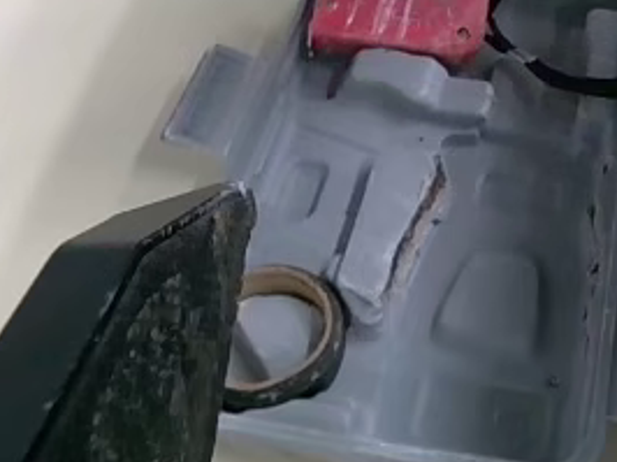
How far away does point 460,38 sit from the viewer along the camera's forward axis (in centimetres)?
28.3

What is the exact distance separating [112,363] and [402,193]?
191 millimetres

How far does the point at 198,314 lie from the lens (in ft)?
0.291

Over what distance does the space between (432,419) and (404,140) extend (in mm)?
83

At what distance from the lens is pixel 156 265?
0.079 metres

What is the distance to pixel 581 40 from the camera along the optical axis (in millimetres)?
288

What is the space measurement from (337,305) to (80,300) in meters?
0.168

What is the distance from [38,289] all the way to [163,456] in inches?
0.67

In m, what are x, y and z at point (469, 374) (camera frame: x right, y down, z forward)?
(0.040, 0.035, 0.225)

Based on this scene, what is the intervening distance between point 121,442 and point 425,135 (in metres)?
0.206

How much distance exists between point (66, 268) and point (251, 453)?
0.169 metres

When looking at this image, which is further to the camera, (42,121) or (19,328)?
(42,121)

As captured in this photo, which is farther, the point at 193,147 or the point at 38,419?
the point at 193,147

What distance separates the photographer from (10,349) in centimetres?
7.0

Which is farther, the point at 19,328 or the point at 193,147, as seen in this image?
the point at 193,147

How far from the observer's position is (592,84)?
263 millimetres

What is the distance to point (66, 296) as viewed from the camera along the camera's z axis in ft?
0.241

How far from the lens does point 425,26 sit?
0.285 metres

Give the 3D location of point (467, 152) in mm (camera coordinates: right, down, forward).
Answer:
(47, -23, 263)

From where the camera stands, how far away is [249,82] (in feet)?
0.954

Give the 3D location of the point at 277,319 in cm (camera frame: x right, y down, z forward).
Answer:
(-0.7, 2.2, 23.8)
